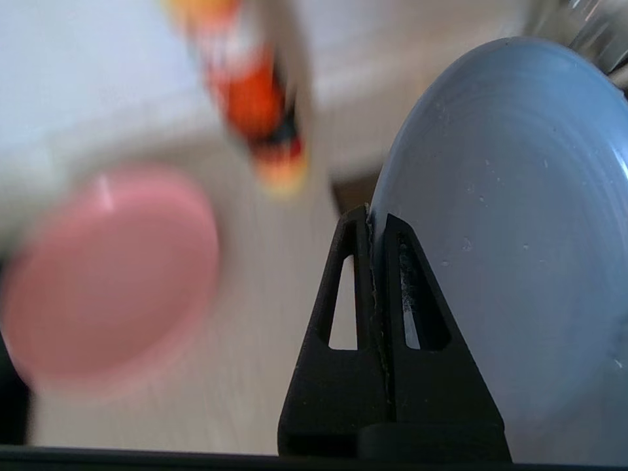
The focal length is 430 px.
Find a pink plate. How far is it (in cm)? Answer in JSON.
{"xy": [105, 275], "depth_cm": 40.8}
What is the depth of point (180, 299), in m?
0.376
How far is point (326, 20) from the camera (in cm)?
41.2
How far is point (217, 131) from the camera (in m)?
0.477
